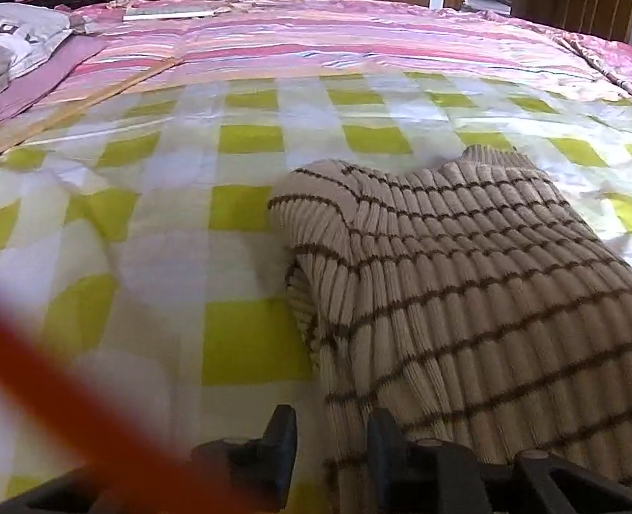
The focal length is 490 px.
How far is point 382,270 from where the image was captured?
0.216 meters

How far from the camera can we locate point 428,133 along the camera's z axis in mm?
444

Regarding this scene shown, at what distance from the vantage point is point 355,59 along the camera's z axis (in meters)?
0.669

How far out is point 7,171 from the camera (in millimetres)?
366

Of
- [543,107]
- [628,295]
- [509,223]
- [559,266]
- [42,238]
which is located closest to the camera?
[628,295]

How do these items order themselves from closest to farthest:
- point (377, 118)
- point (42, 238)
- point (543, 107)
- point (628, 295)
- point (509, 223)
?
point (628, 295) → point (509, 223) → point (42, 238) → point (377, 118) → point (543, 107)

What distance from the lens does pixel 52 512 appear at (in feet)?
0.204

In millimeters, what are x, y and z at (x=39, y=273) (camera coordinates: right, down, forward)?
(-175, 7, 273)

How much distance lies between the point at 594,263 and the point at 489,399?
0.095 meters

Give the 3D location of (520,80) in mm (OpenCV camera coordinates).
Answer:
(311, -279, 671)

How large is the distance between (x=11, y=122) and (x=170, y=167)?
0.290 metres

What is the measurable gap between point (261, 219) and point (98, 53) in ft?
2.132

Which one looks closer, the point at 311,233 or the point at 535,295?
the point at 535,295

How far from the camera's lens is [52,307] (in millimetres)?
253

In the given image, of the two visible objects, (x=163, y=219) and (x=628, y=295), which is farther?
(x=163, y=219)

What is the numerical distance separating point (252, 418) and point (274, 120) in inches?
12.66

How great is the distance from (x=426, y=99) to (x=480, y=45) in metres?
0.435

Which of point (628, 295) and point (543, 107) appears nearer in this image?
point (628, 295)

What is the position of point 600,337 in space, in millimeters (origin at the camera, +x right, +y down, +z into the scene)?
(118, 31, 176)

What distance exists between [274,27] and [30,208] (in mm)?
664

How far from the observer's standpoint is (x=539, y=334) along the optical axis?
0.600 feet

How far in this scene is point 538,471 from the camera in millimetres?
82

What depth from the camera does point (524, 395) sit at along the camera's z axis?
170 millimetres
